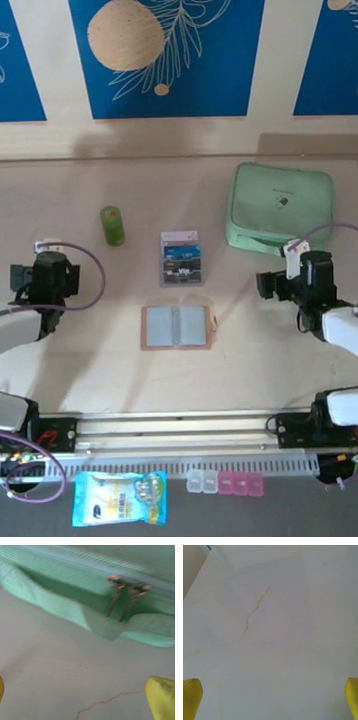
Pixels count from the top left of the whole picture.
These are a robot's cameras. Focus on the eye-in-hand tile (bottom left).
For pointing at the pouch at <48, 585>, the required shift in the wrist image is up.
The lateral correction needed for the pouch at <48, 585> is to the left.
Only counting the approach direction, the pouch at <48, 585> is forward of the fingertip plane by 0.072 m.
